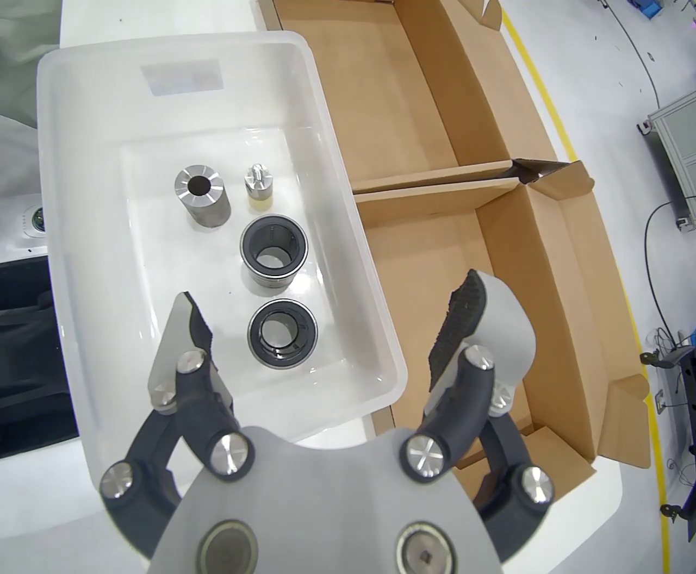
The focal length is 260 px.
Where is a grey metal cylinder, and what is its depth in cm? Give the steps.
Position in the image: (199, 186)
Edges: (186, 208), (223, 182)
Size in the image = √((223 - 186)² + (208 - 182)²) = 45 px
Actual size ≈ 3.6 cm
Depth = focal length × actual size / size in the image = 260 × 3.6 / 45 = 20.8 cm
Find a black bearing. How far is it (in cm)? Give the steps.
Position in the image: (272, 357)
Edges: (257, 358), (307, 309)
Size in the image = √((307 - 257)² + (358 - 309)²) = 70 px
Actual size ≈ 5.0 cm
Depth = focal length × actual size / size in the image = 260 × 5.0 / 70 = 18.6 cm
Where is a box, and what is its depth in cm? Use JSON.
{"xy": [433, 114], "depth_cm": 34.8}
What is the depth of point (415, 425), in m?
0.27
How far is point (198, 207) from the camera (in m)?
0.21
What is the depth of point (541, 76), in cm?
148.2
